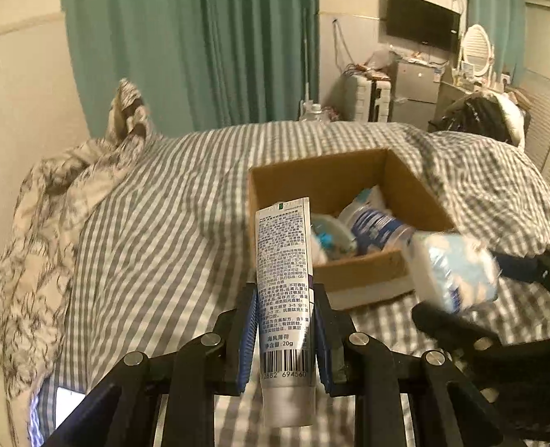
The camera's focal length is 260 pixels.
camera-to-pixel <221, 121> distance (m) ... 2.183
more remote of pixel <195, 423> and pixel <121, 172> ... pixel <121, 172>
closest between pixel <285, 221> and pixel <378, 274> ... pixel <285, 221>
farthest of pixel <450, 308> and pixel <361, 87> ... pixel <361, 87>
